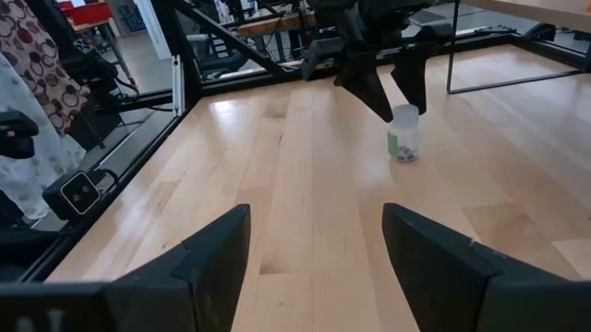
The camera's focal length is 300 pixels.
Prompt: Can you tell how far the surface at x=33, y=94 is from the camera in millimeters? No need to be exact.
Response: roughly 2051 millimetres

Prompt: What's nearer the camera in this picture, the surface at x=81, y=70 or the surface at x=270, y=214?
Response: the surface at x=270, y=214

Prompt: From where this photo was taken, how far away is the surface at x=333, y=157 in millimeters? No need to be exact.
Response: roughly 399 millimetres

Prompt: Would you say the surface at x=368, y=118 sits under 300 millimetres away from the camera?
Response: nope

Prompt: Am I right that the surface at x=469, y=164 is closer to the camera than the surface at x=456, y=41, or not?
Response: yep

